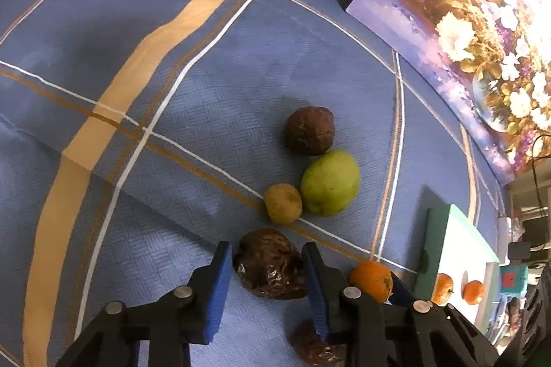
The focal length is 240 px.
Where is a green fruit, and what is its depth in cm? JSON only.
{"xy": [329, 183], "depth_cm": 13.2}
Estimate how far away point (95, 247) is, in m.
0.105
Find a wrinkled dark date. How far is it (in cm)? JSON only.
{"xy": [268, 262], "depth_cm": 10.8}
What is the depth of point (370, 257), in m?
0.171
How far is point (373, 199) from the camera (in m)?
0.182
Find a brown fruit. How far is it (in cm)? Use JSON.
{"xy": [310, 127], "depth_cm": 14.2}
